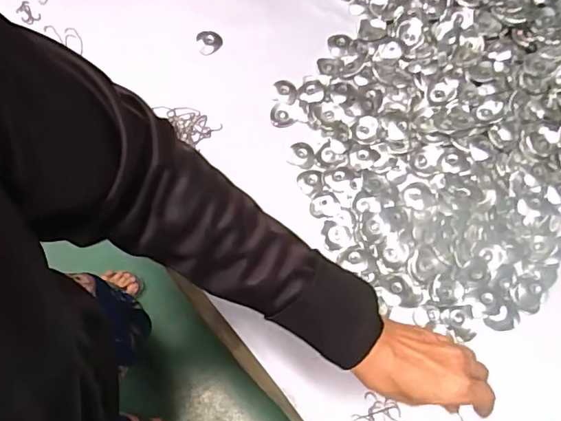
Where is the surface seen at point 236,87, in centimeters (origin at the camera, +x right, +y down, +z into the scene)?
(-6.2, -16.2, 68.1)

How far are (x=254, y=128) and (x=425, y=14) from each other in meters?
0.28

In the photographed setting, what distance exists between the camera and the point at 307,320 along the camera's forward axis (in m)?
0.38

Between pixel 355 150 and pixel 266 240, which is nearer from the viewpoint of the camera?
pixel 266 240

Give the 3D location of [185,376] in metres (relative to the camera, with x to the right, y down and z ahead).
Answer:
(-0.241, 0.418, 1.242)

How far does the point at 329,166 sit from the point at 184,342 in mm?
796

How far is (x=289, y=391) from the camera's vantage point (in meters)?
0.55

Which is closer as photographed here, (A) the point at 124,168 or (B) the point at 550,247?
(A) the point at 124,168

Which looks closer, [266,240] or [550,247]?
[266,240]

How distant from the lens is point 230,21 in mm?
723

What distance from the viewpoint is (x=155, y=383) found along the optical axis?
1.23 meters

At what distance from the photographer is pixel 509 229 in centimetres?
62.9

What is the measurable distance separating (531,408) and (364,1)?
55.2cm

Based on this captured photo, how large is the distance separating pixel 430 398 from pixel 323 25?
1.721 ft

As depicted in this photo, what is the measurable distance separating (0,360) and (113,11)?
64.0 centimetres

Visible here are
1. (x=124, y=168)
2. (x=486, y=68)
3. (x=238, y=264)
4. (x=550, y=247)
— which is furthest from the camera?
(x=486, y=68)

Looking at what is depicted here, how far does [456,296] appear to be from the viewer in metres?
0.59

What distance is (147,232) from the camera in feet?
1.11

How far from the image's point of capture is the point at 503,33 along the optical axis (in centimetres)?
71.9

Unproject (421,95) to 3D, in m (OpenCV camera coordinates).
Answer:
(0.173, -0.144, 0.689)

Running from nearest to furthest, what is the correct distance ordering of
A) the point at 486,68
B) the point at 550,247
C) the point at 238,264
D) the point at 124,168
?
the point at 124,168
the point at 238,264
the point at 550,247
the point at 486,68

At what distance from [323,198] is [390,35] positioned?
257 mm

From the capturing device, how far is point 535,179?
65.9cm
